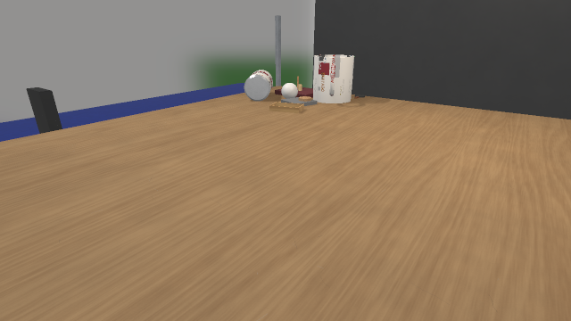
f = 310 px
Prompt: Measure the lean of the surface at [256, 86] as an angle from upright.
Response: 0 degrees.

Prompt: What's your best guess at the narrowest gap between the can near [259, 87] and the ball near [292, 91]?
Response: 28mm.

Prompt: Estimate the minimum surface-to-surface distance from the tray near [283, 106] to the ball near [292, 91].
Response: 77mm.

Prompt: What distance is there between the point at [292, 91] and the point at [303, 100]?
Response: 59mm.

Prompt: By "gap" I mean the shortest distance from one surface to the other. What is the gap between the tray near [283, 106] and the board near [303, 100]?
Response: 11mm.

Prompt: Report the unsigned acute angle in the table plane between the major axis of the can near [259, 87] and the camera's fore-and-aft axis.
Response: 2 degrees.

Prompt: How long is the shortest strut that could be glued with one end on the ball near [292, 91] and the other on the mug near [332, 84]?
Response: 40mm.

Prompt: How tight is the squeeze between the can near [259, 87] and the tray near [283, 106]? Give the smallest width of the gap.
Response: 67mm.

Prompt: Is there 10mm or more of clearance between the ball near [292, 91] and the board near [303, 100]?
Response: Nope.

